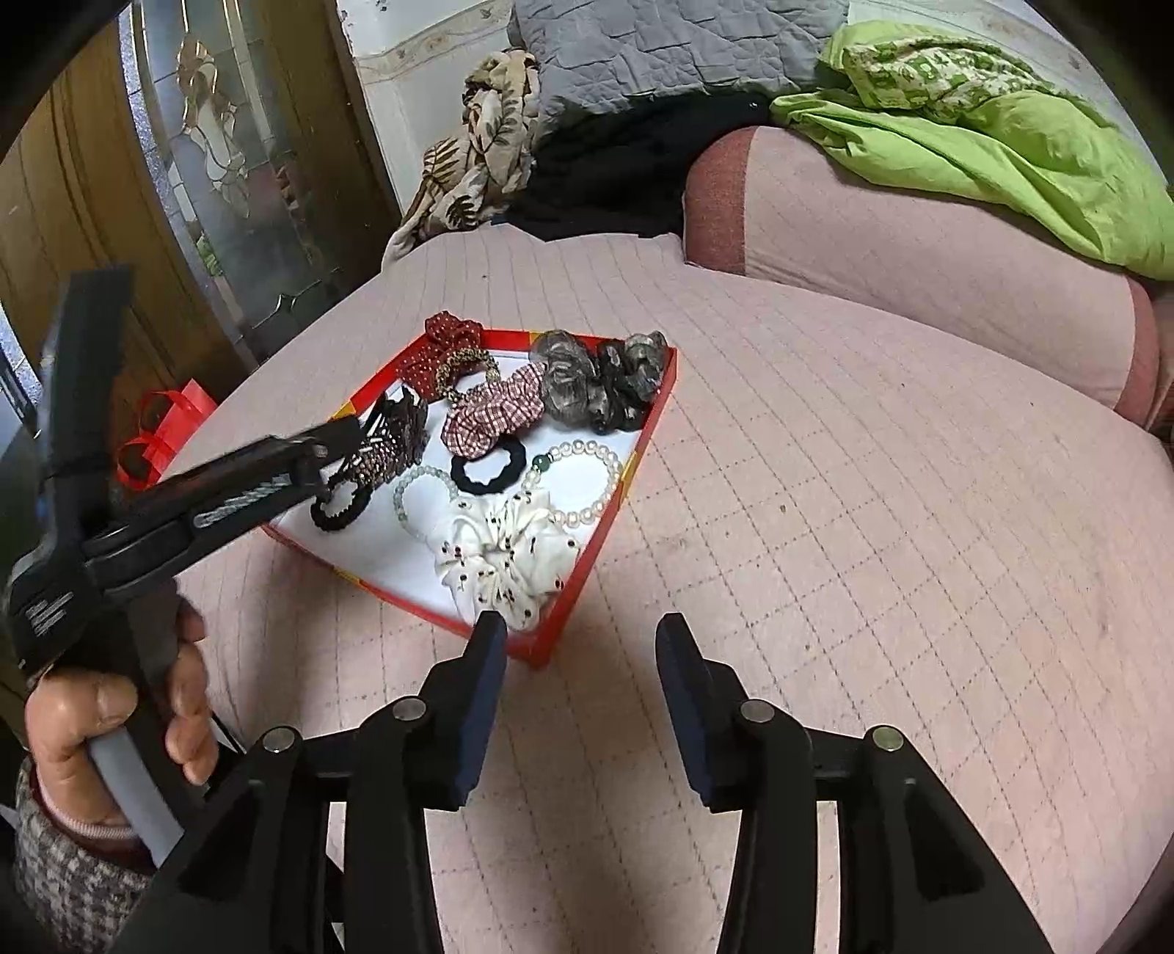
* **the red-and-white plaid scrunchie located at (x=495, y=409) depth from viewpoint:** 29.5 centimeters.
* **the red-and-white plaid scrunchie located at (x=495, y=409) real-world length:** 8.1 centimeters.
